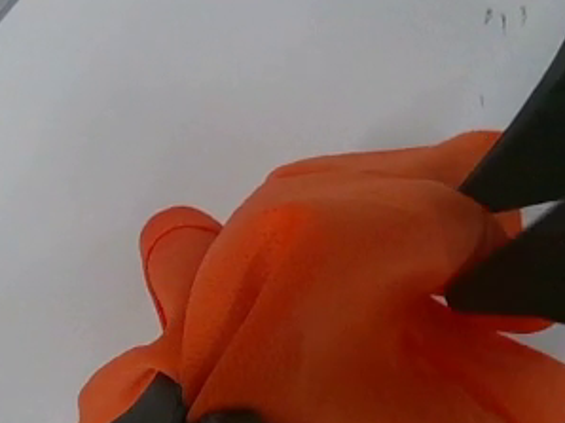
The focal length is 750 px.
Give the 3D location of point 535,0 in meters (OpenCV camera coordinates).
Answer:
(0.167, -0.138, 0.516)

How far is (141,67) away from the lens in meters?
0.537

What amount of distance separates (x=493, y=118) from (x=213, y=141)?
7.33 inches

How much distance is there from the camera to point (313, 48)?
0.526 m

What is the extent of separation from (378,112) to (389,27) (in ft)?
0.201

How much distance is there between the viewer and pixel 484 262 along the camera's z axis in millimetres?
234

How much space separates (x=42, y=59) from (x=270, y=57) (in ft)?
0.555

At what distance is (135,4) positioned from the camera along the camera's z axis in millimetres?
549

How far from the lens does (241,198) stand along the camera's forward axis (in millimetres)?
506

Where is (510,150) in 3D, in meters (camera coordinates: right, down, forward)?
(0.078, -0.020, 0.265)

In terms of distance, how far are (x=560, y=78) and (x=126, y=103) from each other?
355mm

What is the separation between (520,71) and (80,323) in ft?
1.107

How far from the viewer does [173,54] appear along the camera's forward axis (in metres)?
0.537

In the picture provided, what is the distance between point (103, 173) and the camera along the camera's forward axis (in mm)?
521

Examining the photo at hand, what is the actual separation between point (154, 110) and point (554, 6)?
27.7 centimetres

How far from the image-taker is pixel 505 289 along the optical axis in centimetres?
23.8

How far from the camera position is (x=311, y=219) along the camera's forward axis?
156 mm

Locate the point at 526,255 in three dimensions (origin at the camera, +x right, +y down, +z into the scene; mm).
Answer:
(72, 13, 224)
